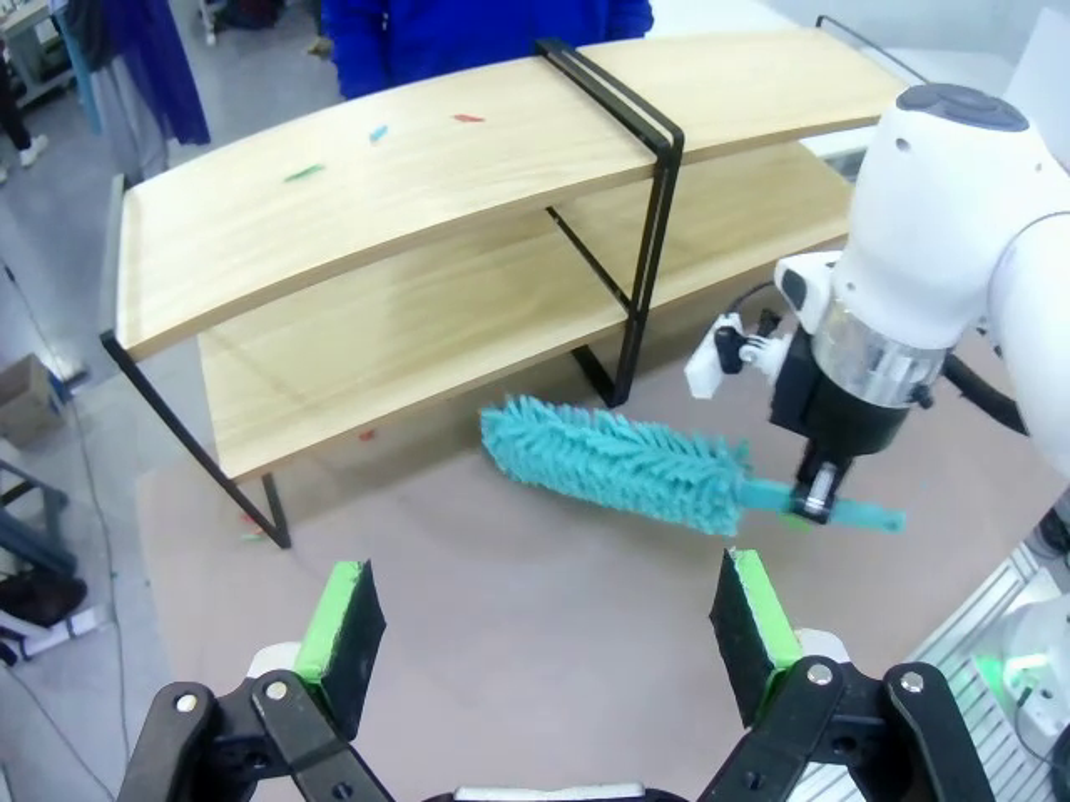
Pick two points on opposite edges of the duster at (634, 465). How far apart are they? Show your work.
True size ~ 8.3 cm
Opposite edges: (624, 511), (645, 423)
Size in pixels = sqrt((645 - 624)**2 + (511 - 423)**2) = 90 px
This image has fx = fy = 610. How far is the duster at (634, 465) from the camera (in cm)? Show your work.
Distance from the camera = focal length * true size / size in pixels = 610 * 8.3 / 90 = 56.3 cm
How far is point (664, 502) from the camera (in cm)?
51.1
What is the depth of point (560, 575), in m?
0.61
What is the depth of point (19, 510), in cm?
141.3
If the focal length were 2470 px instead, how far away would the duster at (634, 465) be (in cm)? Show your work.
Distance from the camera = focal length * true size / size in pixels = 2470 * 8.3 / 90 = 227.8 cm
